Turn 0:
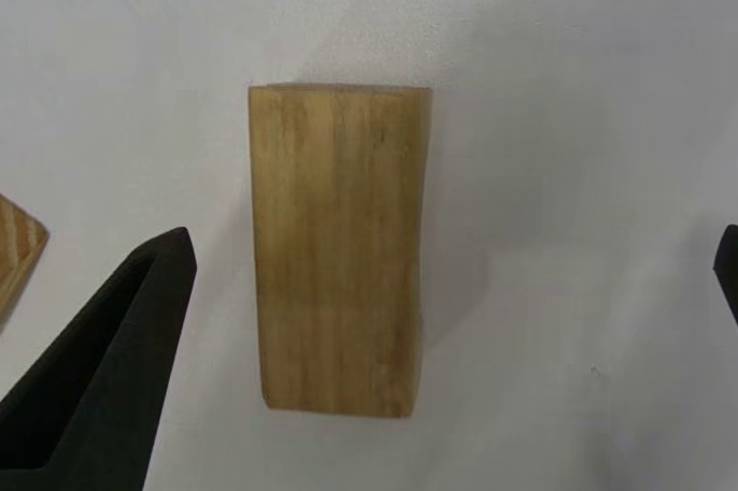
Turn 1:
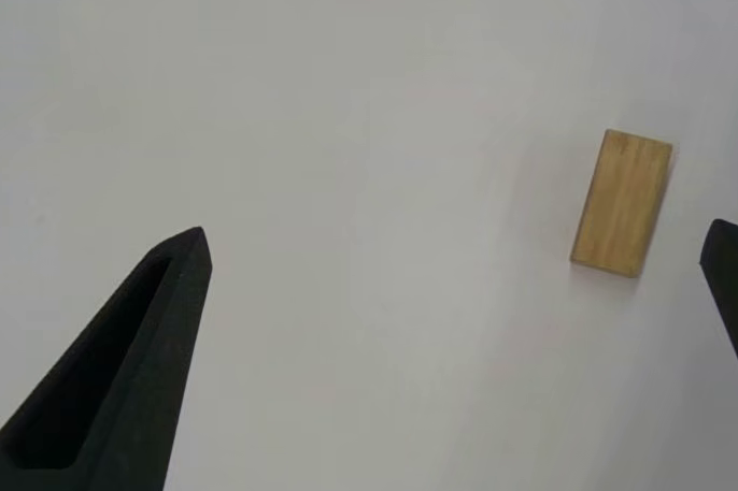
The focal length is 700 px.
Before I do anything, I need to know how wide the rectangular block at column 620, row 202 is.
~30mm

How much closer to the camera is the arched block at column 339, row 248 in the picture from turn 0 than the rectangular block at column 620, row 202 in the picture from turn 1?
171mm

